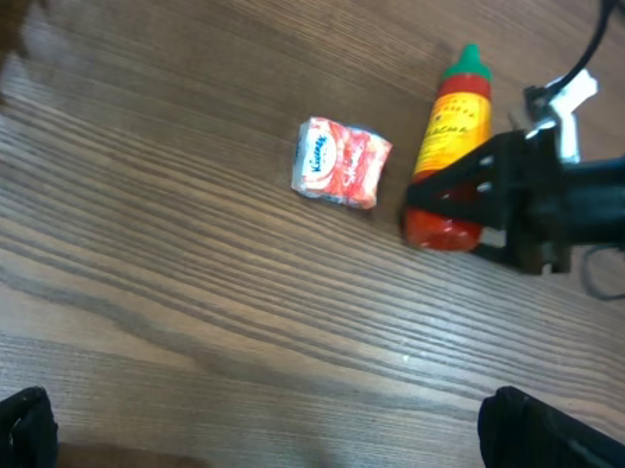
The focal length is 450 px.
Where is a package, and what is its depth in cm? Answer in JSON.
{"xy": [343, 152], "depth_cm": 33.5}
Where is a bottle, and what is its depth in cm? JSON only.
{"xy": [458, 133], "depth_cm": 34.5}
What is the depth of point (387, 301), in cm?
38.1
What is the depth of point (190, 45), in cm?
33.0
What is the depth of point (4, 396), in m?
0.292
